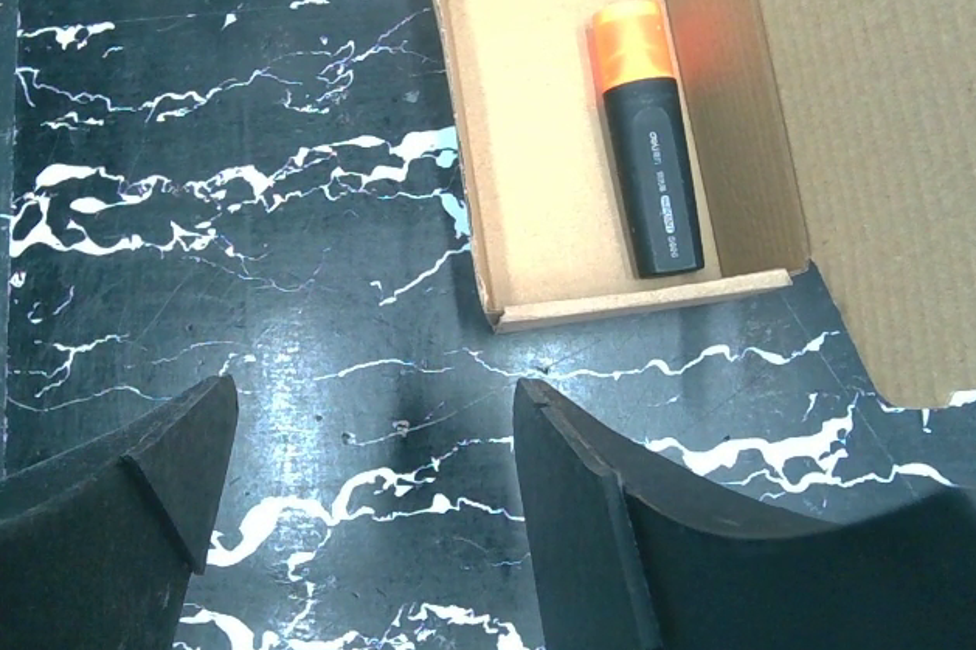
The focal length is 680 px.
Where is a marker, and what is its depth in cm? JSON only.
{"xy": [633, 59], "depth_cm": 25.1}
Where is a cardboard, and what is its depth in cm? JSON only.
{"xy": [866, 47], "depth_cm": 18.6}
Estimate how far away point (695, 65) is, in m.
0.254
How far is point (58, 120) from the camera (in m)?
0.288
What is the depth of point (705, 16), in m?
0.244
